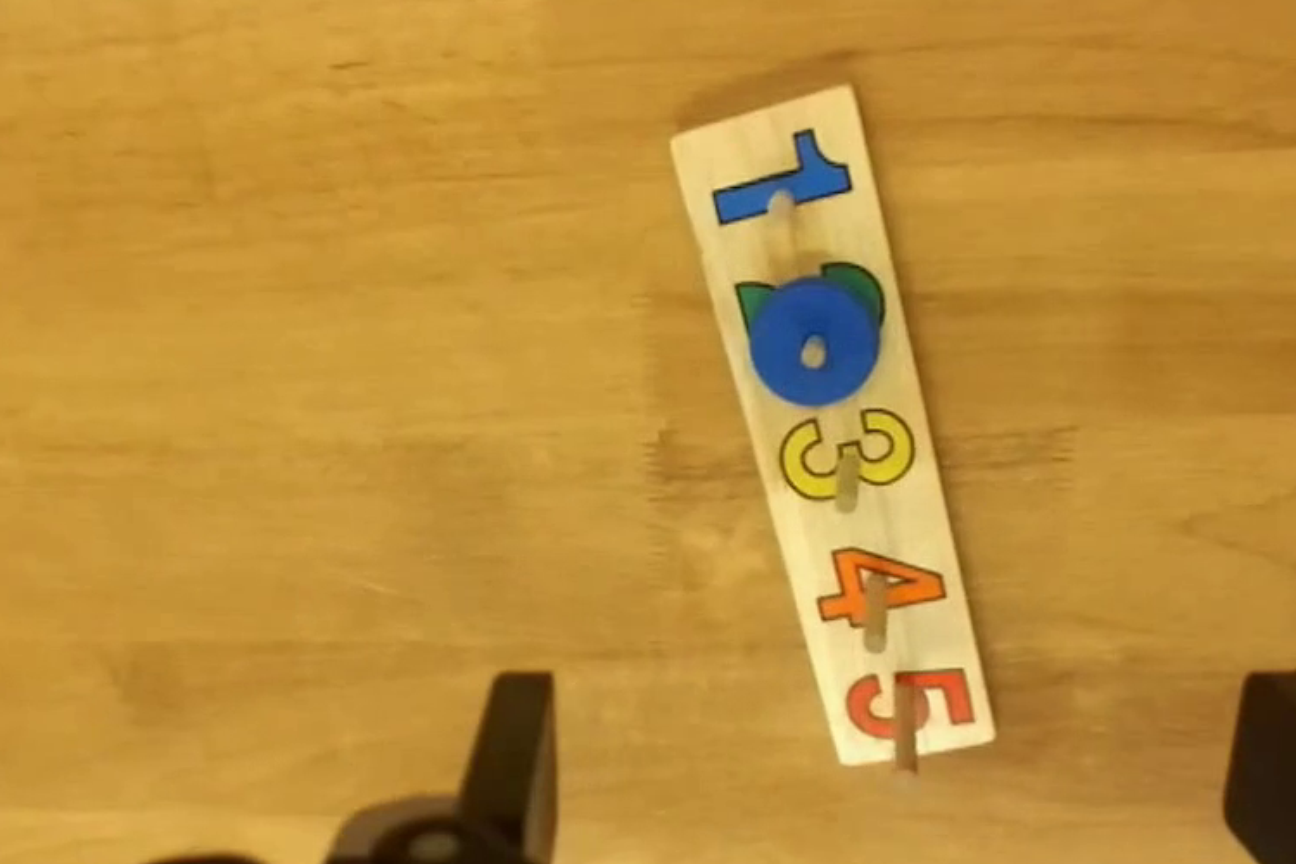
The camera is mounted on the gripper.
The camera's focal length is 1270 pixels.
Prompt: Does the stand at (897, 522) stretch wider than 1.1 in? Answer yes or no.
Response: Yes.

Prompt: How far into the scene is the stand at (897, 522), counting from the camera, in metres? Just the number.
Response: 0.406

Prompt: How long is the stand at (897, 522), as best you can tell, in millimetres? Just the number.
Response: 197

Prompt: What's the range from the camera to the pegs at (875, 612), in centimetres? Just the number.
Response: 41.6

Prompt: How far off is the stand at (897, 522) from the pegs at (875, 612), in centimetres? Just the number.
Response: 3.1

